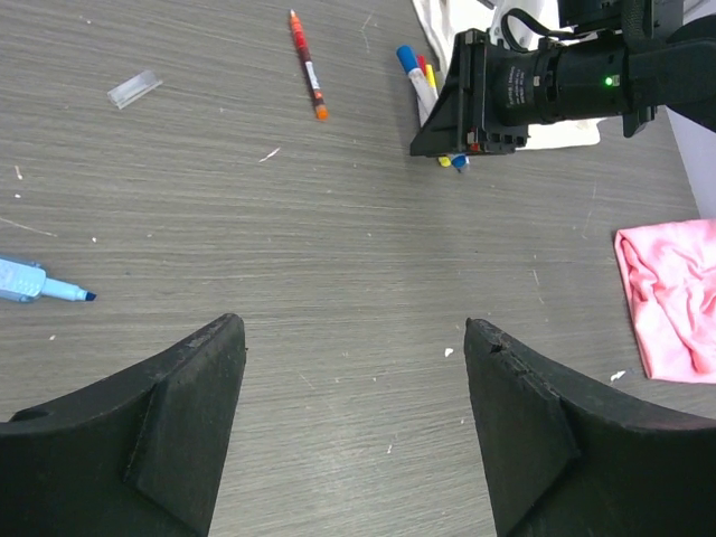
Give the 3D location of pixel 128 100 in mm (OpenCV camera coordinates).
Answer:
(-182, -133, 382)

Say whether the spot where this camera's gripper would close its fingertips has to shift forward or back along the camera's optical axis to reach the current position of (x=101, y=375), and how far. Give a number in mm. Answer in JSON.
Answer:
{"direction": "forward", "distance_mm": 171}

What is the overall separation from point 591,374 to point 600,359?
0.03 m

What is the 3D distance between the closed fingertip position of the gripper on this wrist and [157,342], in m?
0.24

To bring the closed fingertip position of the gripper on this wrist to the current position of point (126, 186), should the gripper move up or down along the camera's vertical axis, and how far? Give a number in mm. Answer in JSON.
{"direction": "up", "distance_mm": 81}

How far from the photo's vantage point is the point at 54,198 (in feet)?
1.11

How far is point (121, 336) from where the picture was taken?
0.33 m

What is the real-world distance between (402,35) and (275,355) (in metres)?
0.39

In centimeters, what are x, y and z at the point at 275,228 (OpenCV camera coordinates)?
(-6.9, -3.3, 40.8)

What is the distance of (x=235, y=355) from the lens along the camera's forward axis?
13.8cm

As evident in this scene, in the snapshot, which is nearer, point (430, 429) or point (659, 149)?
point (430, 429)

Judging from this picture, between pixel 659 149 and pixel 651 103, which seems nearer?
pixel 651 103

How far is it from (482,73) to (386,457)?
32.0 cm

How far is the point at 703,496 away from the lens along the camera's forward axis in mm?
50

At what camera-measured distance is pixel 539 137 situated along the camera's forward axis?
0.59m

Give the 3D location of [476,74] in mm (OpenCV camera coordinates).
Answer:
(96, -158, 393)

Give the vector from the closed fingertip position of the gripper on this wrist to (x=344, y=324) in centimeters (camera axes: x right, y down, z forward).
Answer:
(-1.0, 2.9, 26.0)

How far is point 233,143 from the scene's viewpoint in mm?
414

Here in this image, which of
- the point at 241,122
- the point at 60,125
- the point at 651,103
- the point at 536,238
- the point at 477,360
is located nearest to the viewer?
the point at 477,360

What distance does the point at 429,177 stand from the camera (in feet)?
1.64

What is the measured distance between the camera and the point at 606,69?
322 mm

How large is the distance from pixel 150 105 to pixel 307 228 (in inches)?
6.31

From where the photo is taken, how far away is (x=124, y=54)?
0.40 meters

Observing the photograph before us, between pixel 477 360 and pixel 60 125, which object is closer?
pixel 477 360

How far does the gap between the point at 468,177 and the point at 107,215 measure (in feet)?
1.16

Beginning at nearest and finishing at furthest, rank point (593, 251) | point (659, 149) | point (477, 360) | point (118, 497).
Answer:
point (118, 497) → point (477, 360) → point (593, 251) → point (659, 149)

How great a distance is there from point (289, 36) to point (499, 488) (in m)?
0.47
